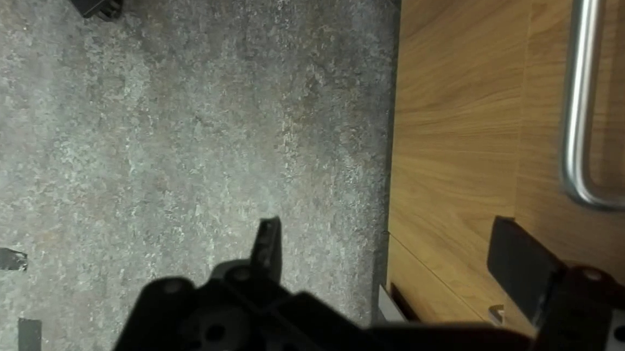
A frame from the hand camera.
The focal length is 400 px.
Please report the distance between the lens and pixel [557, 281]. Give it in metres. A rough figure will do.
0.12 m
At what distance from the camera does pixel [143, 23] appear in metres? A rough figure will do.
0.83 m
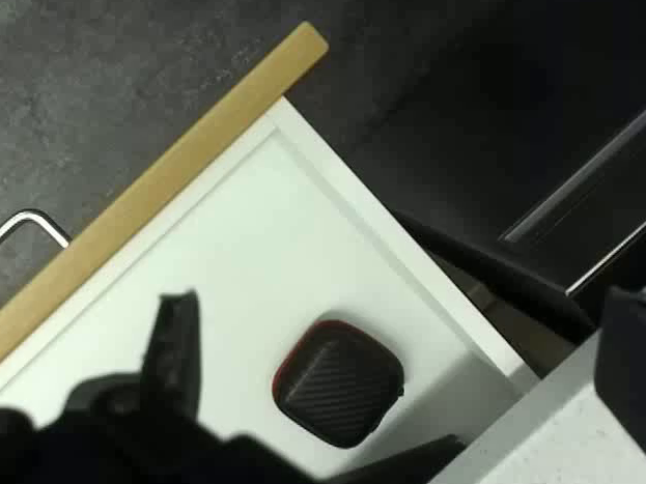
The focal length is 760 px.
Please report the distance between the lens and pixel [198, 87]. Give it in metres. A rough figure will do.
1.17 m
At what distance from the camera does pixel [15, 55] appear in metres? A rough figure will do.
1.11 m
